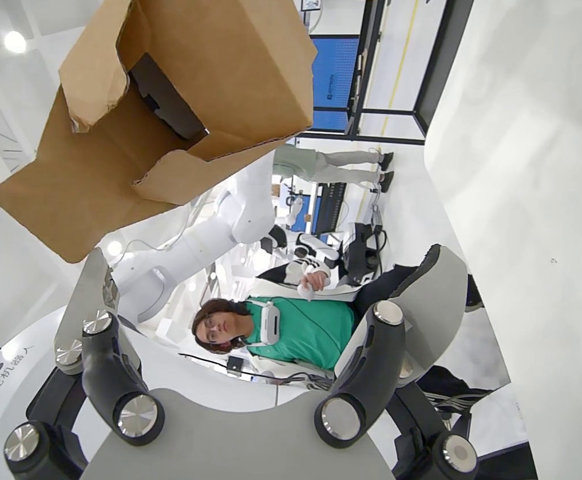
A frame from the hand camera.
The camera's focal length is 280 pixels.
1. What's the depth of the carton at column 212, row 60 in this frame? A rough figure will do.
0.10 m.
2. The spot at pixel column 10, row 310 vs the spot at pixel column 502, row 226: is the first one nearer the camera?
Nope.
3. Along the viewing direction, how far away is the spot at pixel column 50, row 457? A rough figure will do.
0.06 m.
4. Which of the two, the spot at pixel column 74, row 337 or the spot at pixel column 60, row 34, is further from the camera?
The spot at pixel column 60, row 34.
5. Is it the case that the spot at pixel column 337, row 396 is closer to the camera than the spot at pixel column 460, row 356?
Yep.
6. Kindly provide the distance between the carton at column 212, row 60 and the spot at pixel column 50, row 457. A rough figure will do.
0.13 m.
